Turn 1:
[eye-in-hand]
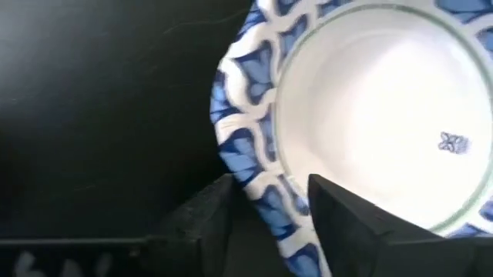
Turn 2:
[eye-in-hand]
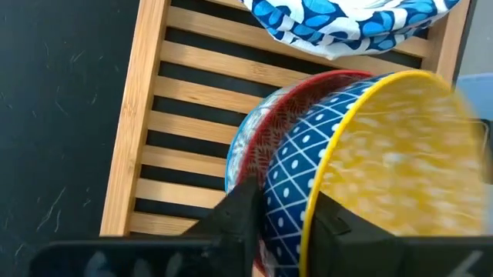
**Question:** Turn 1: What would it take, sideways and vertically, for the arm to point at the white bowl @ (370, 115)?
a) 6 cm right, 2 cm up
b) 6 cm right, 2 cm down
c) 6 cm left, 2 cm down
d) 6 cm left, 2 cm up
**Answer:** a

